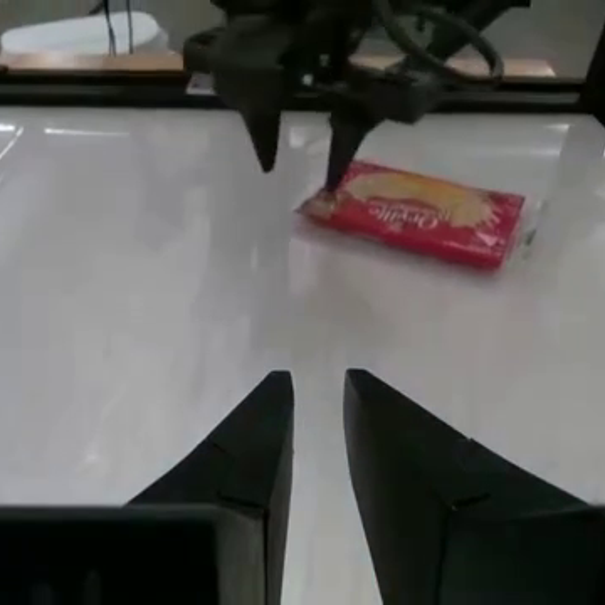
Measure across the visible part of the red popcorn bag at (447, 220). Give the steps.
Actual size ≈ 15.6 cm
Edges: (322, 193), (517, 235)
Apparent size = √((517 − 322)² + (235 − 193)²) = 199 px
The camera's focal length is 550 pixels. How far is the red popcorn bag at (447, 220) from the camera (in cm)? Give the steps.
Depth = focal length × actual size / apparent size = 550 × 15.6 / 199 = 43.1 cm
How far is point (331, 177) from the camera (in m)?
0.388
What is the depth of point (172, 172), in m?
0.518
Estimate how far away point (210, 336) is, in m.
0.363
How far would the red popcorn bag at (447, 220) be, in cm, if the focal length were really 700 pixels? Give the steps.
Depth = focal length × actual size / apparent size = 700 × 15.6 / 199 = 54.9 cm
